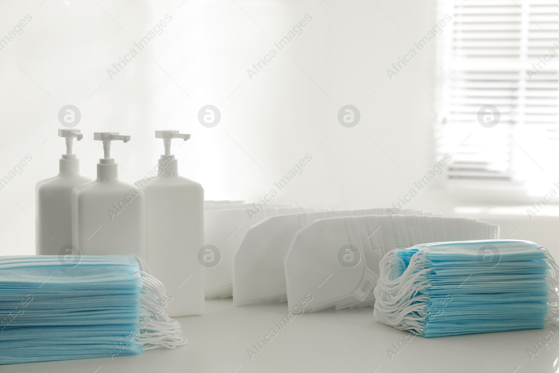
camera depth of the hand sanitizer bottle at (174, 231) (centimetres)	81
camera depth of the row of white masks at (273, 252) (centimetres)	86
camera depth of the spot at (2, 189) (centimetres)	101
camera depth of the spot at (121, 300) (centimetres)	71
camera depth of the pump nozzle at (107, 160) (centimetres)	77
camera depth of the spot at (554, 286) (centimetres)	79
